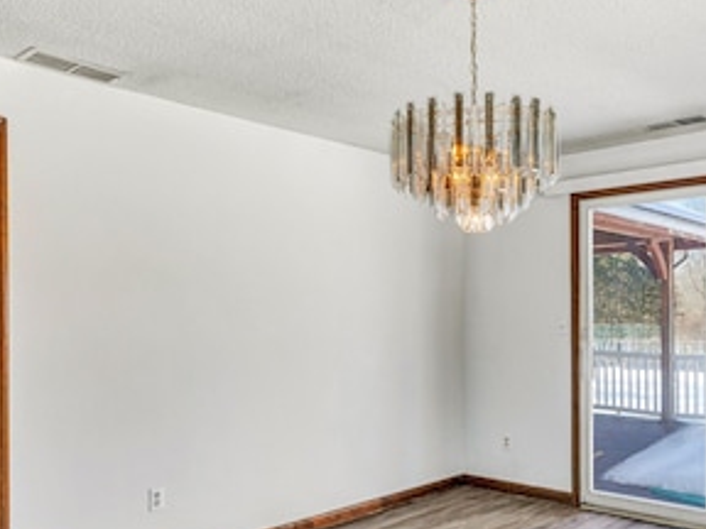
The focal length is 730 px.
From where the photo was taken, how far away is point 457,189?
9.15ft

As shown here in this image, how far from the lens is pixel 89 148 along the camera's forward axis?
13.1ft

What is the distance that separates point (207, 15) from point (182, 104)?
1.25 metres

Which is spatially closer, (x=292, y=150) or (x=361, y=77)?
(x=361, y=77)

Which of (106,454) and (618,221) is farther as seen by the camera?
(618,221)

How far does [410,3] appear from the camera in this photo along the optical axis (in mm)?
2859

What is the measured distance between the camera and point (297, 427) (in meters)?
4.71

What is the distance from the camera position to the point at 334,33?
3220 mm

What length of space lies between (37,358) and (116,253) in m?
0.64

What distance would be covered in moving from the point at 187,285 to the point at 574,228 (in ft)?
8.49

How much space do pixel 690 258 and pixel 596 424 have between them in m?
1.34

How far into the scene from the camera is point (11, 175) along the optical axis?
12.3ft

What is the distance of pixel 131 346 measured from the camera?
4045 millimetres

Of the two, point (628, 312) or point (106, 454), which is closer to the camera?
point (106, 454)

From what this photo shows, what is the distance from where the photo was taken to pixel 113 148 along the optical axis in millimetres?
4079

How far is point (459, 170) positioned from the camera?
2.78 metres

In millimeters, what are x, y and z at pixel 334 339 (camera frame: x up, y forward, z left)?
(-510, 4964, 93)

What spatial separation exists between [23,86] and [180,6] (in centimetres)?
114

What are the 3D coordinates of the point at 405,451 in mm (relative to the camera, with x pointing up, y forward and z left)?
(-1388, 5300, -401)

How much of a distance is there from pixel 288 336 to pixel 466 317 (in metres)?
1.67

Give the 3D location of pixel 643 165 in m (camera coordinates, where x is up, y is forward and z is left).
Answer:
(0.68, 4.69, -1.95)

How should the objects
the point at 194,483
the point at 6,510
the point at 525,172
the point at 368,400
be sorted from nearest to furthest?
the point at 525,172, the point at 6,510, the point at 194,483, the point at 368,400

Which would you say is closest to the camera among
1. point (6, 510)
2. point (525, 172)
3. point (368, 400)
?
point (525, 172)
